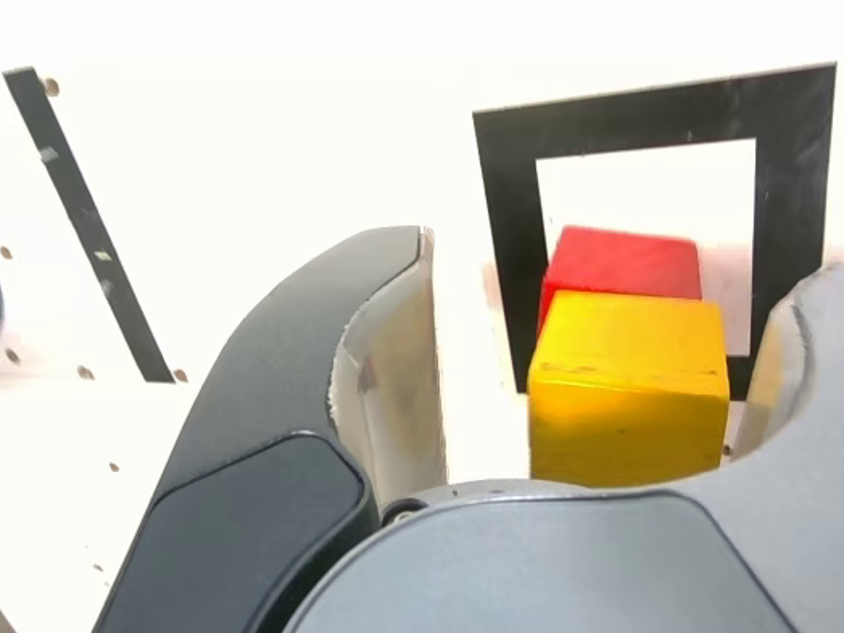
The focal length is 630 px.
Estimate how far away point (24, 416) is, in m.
0.365
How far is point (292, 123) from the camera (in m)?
0.217
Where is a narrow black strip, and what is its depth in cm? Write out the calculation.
Pixel: (23, 82)
Edges: (17, 69), (158, 380)
Size in pixels = √((158 - 17)² + (380 - 69)²) = 341 px
Actual size ≈ 14.8 cm
Depth = focal length · actual size / size in pixels = 630 · 14.8 / 341 = 27.3 cm
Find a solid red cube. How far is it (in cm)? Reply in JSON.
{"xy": [596, 260], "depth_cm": 17.9}
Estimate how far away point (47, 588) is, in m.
0.468
